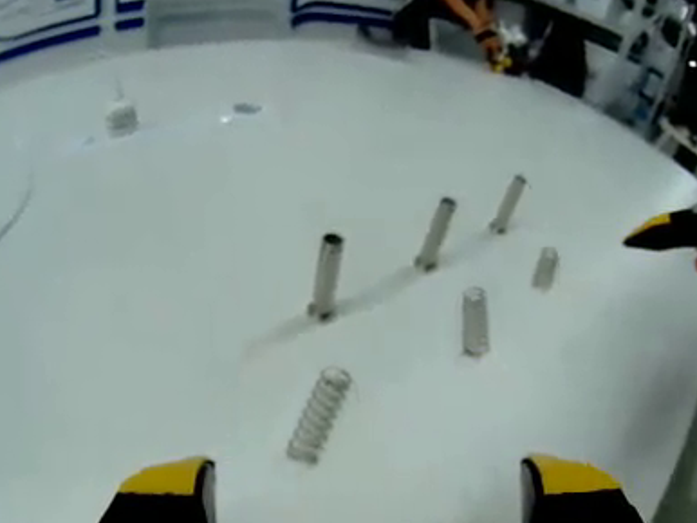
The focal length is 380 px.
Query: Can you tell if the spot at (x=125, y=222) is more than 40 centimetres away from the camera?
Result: no
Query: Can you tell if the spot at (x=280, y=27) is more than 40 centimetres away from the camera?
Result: yes
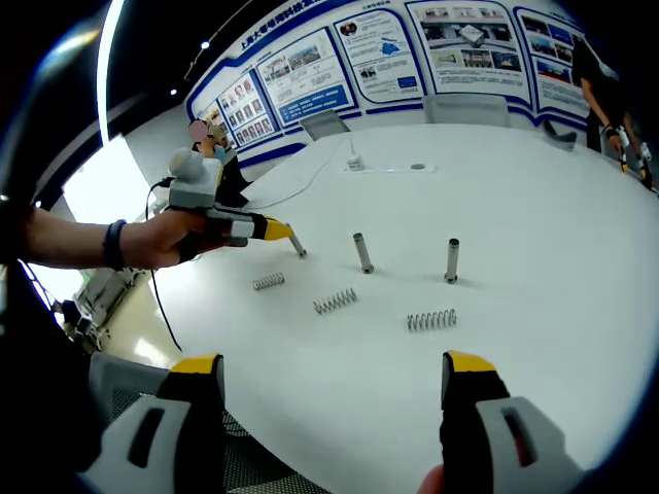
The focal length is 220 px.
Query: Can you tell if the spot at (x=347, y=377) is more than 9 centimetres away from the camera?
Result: yes
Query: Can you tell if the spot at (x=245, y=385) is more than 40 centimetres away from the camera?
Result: no
